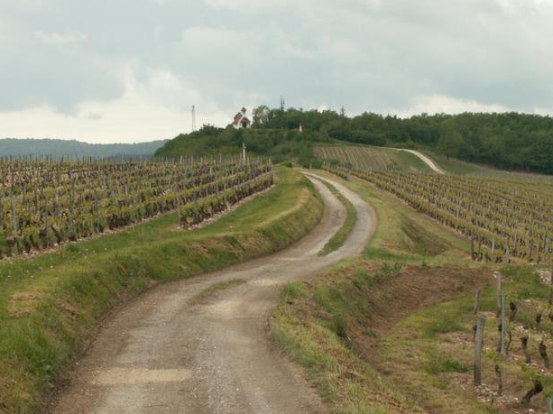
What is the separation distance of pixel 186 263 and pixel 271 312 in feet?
30.3

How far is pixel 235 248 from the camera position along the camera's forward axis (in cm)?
3918

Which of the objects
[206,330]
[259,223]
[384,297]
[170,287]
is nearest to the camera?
[206,330]

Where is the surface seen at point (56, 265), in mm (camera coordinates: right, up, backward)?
(-9376, -2498, -28444)

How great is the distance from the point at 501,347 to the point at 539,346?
81.2 inches

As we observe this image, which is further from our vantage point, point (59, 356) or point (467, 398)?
point (467, 398)

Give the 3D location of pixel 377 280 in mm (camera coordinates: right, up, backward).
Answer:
(5619, -4115, -37050)

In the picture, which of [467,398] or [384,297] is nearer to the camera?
[467,398]

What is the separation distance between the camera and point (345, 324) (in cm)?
2839

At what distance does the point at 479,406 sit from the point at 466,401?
0.44 metres

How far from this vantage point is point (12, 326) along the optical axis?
17.7 metres

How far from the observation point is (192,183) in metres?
63.0

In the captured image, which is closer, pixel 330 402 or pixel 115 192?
pixel 330 402

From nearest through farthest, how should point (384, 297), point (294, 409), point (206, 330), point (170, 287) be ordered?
point (294, 409), point (206, 330), point (170, 287), point (384, 297)

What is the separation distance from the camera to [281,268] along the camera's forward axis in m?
36.5

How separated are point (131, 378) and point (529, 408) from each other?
12.7 m

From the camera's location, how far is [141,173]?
2687 inches

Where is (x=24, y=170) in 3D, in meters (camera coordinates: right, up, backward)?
(-26.93, 3.96, -71.43)

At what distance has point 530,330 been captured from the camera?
32.3 meters

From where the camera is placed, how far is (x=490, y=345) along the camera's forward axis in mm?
29258

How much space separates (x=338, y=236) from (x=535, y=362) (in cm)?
2646

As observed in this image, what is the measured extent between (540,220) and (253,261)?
4938 centimetres

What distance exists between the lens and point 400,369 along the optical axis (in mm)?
24327
